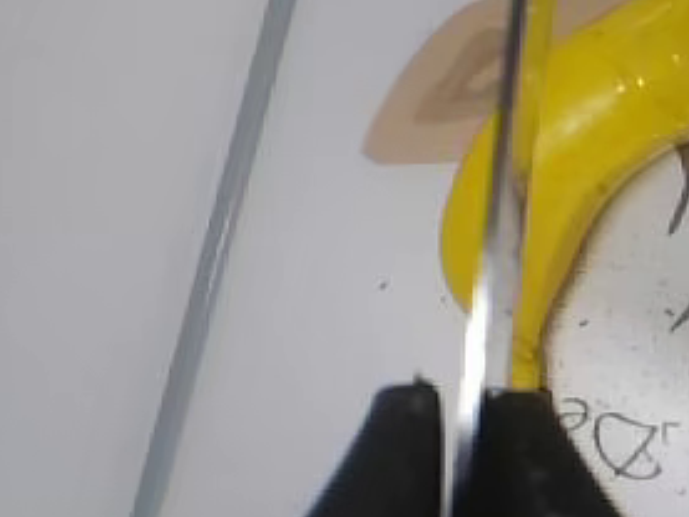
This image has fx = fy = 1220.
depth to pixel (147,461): 350 mm
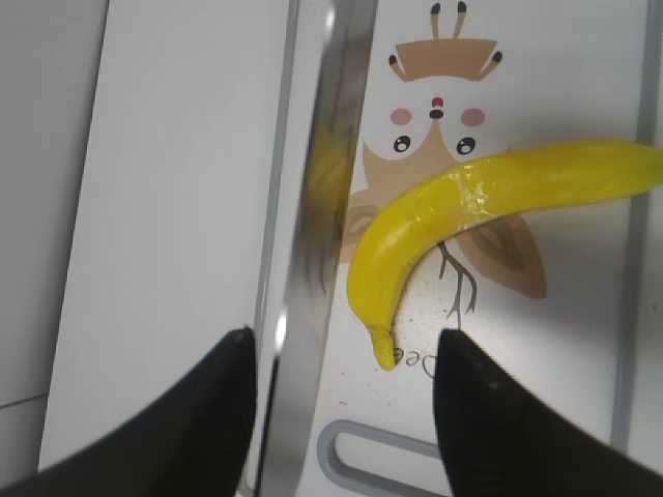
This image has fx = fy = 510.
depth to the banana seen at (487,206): 265 mm
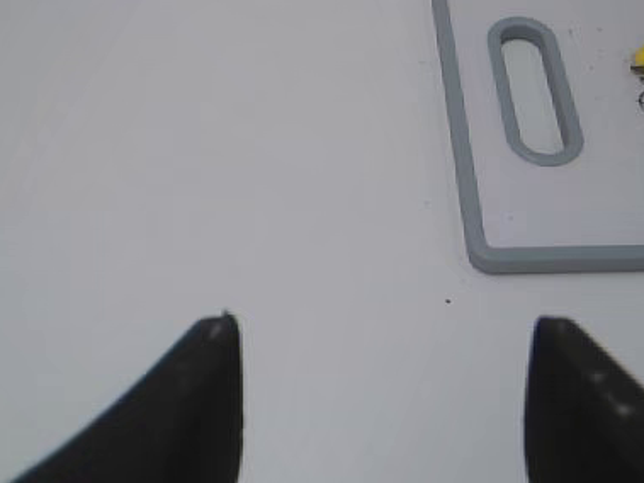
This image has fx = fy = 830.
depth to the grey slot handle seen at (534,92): 452 mm
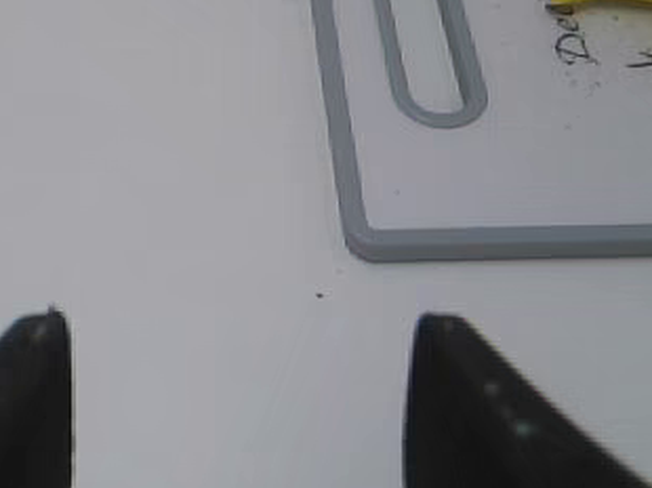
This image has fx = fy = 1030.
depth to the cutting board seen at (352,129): 425 mm
